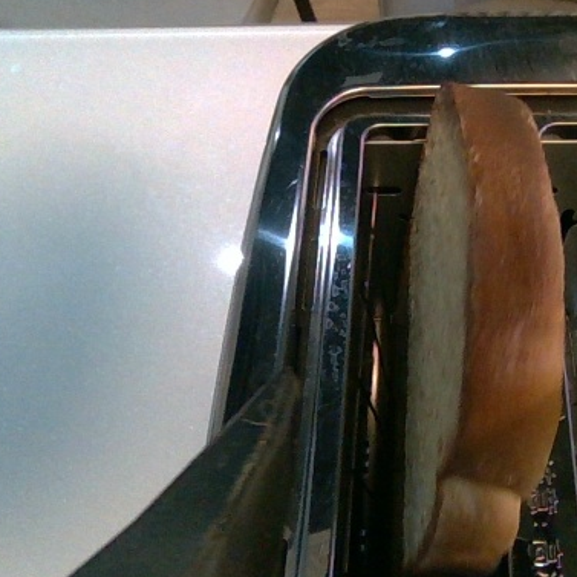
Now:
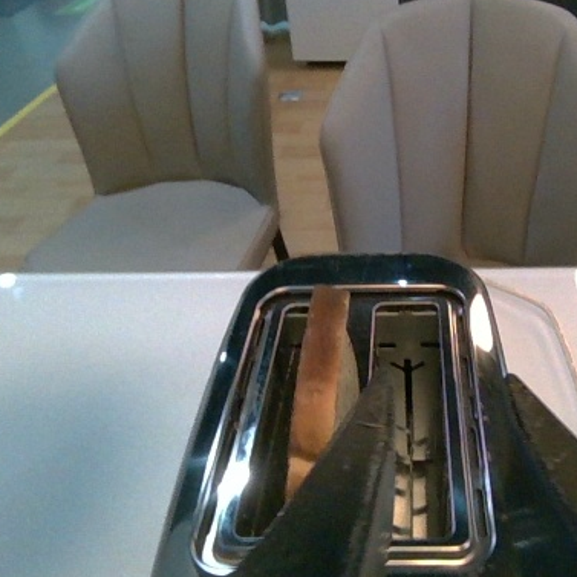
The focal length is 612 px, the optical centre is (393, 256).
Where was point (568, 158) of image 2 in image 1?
out of view
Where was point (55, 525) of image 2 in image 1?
[53, 388]
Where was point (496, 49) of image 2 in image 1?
out of view
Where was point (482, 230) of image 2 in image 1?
out of view
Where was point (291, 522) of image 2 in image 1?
on the gripper
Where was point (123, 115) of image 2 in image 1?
out of view
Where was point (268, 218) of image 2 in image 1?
out of view
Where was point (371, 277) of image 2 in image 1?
[527, 68]
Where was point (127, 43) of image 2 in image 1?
out of view
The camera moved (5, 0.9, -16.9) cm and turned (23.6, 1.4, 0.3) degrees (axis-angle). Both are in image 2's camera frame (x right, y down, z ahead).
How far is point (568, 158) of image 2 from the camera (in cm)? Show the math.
In image 1: out of view, so can't triangulate
Depth by eye ≈ 100.8 cm
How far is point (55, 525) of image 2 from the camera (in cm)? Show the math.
In image 1: (53, 388)
Lens distortion: small
Corrected for the turn = (53, 388) rotated by (-23.6, -1.4, -0.3) degrees = (-39, 705)
Shift in y = 705 − 525 = 180 px
Pixels from centre = 705 − 256 = 449 px
Depth = (focal length × move down − pixels from centre × move ahead) ÷ shift = (612 × 0.9 − 449 × (-16.9)) ÷ 180 = (550.8 − (-7588.1)) ÷ 180 = 8138.9 ÷ 180 = 45.2 cm
